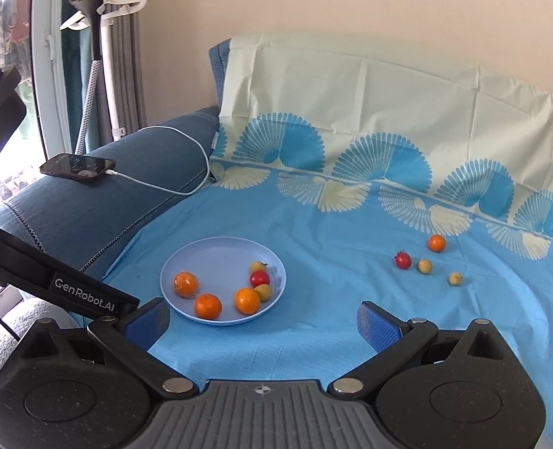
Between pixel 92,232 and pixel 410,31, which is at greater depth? Pixel 410,31.
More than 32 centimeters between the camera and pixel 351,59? Yep.
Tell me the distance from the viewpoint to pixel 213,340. Approx. 35.0 centimeters.
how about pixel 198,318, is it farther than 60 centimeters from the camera Nope.
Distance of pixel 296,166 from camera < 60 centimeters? Nope.
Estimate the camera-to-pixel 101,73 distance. Approx. 72.7 centimeters.
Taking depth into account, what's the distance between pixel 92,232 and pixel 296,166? Approx. 55.4 centimeters.
